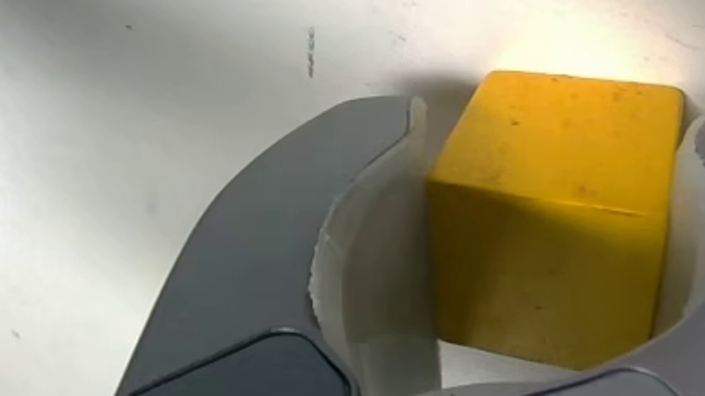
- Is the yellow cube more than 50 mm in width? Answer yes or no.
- No.
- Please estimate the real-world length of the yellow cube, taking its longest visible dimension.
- 54 mm.
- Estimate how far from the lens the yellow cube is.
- 116 mm.
